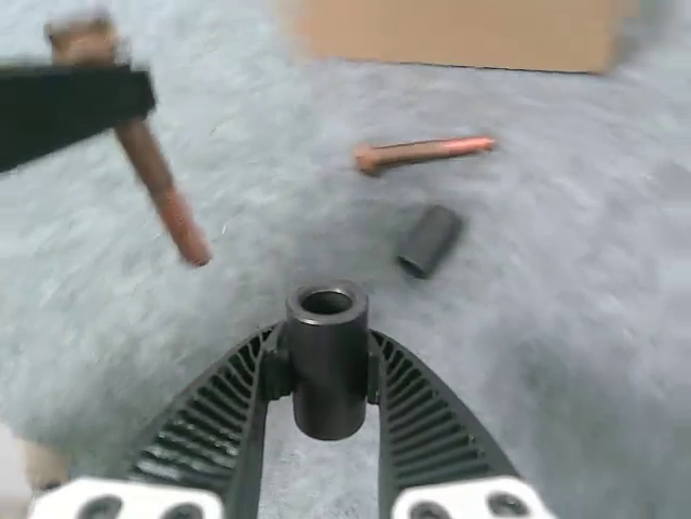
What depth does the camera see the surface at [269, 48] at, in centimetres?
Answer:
34.2 centimetres
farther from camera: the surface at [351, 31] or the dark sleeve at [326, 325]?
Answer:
the surface at [351, 31]
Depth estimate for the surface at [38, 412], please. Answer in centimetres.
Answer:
24.8 centimetres
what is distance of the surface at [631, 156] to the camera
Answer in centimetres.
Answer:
24.9 centimetres
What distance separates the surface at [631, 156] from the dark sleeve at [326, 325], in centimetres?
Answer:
21.5 centimetres
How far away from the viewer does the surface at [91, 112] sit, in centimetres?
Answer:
10.5 centimetres
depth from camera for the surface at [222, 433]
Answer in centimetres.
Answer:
8.8 centimetres
